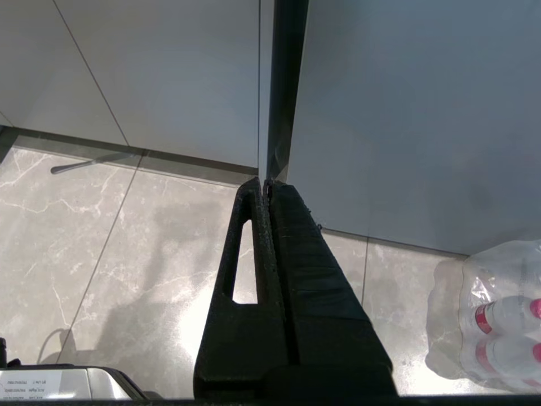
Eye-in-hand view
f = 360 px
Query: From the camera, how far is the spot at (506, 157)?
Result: Roughly 19.9 inches
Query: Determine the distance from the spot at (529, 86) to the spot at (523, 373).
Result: Roughly 16.3 inches
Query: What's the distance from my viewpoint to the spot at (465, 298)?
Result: Roughly 30.2 inches
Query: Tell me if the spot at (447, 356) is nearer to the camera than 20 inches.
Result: No
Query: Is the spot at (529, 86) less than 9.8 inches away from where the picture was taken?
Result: No
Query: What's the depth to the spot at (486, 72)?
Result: Roughly 15.7 inches
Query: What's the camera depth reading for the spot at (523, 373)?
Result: Roughly 22.0 inches
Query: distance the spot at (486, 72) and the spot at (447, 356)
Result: Roughly 22.0 inches
